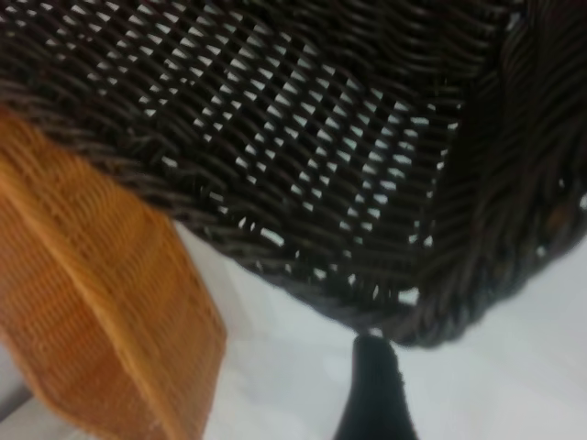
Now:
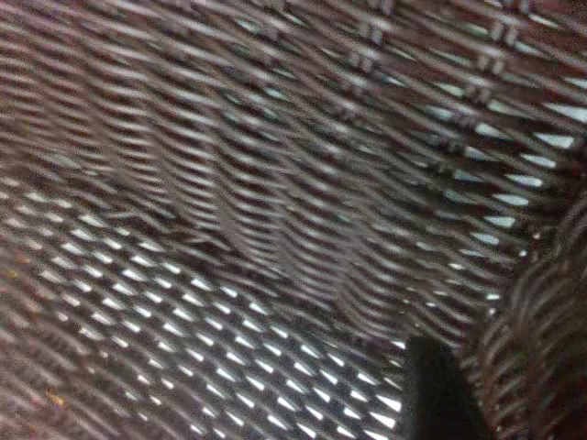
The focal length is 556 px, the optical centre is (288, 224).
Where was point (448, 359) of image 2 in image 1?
on the gripper
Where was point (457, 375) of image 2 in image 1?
on the gripper
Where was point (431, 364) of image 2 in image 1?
on the gripper
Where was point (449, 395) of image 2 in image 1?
on the gripper
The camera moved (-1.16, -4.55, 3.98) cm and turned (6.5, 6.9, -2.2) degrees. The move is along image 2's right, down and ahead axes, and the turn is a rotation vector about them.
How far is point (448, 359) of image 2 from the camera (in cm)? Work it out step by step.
In image 1: it moves with the camera, so can't triangulate
Depth ≈ 11.1 cm
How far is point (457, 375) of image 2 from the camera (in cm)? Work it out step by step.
In image 1: it moves with the camera, so can't triangulate
Depth ≈ 10.5 cm
